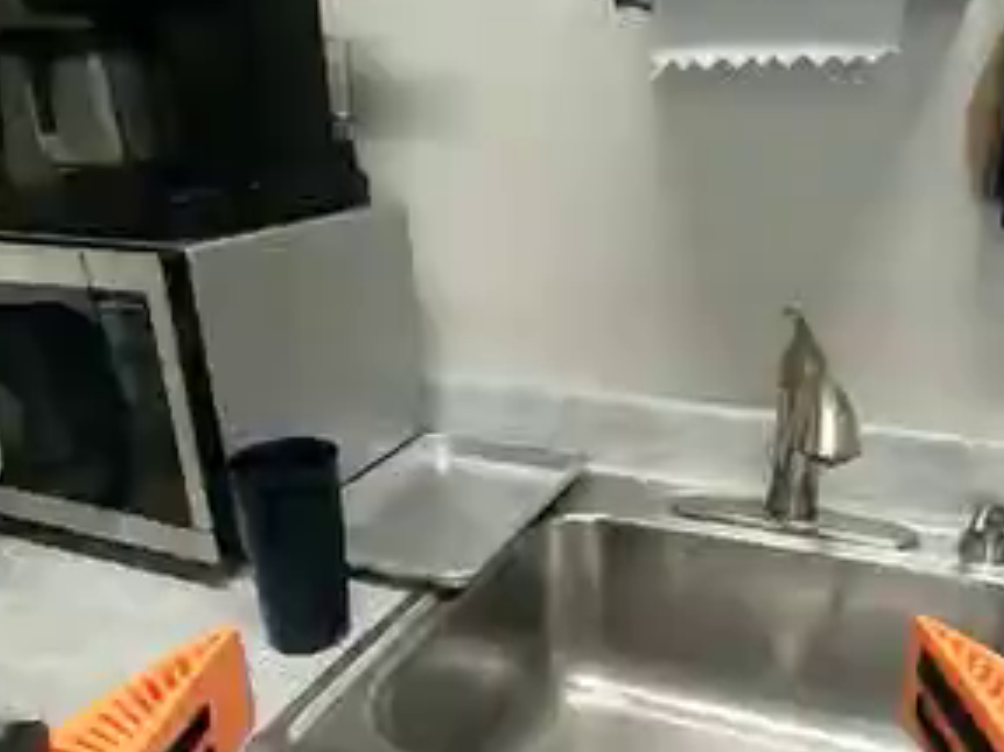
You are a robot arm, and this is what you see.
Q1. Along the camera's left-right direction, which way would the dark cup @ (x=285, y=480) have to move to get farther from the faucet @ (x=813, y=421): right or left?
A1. Left

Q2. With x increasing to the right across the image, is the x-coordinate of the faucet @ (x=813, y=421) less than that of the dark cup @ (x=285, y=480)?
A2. No

